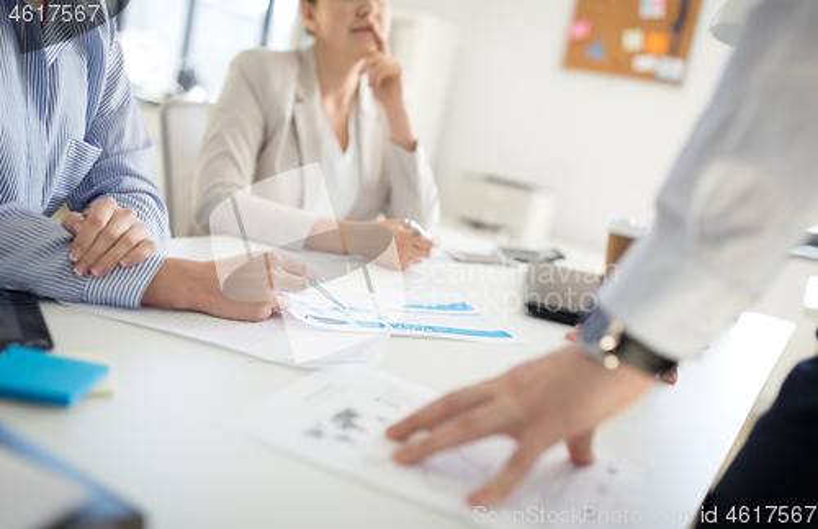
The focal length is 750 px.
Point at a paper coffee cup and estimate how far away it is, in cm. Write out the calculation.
Position in the image: (622, 239)
Opposite edges: (606, 269), (635, 223)
Apparent size = √((635 − 606)² + (269 − 223)²) = 54 px
Physical size ≈ 6.7 cm
Depth = focal length × physical size / apparent size = 750 × 6.7 / 54 = 93.1 cm
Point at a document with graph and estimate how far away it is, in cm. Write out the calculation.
Position in the image: (400, 315)
Opposite edges: (293, 303), (525, 341)
Apparent size = √((525 − 293)² + (341 − 303)²) = 235 px
Physical size ≈ 24.6 cm
Depth = focal length × physical size / apparent size = 750 × 24.6 / 235 = 78.5 cm
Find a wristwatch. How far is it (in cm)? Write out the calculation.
Position in the image: (617, 344)
Opposite edges: (583, 325), (665, 370)
Apparent size = √((665 − 583)² + (370 − 325)²) = 94 px
Physical size ≈ 6.1 cm
Depth = focal length × physical size / apparent size = 750 × 6.1 / 94 = 48.7 cm
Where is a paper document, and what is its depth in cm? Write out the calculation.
Position in the image: (256, 336)
Opposite edges: (66, 303), (380, 352)
Apparent size = √((380 − 66)² + (352 − 303)²) = 318 px
Physical size ≈ 27.6 cm
Depth = focal length × physical size / apparent size = 750 × 27.6 / 318 = 65.1 cm
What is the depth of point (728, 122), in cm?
47.3
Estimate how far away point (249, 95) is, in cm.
124.7
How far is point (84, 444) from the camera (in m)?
0.454
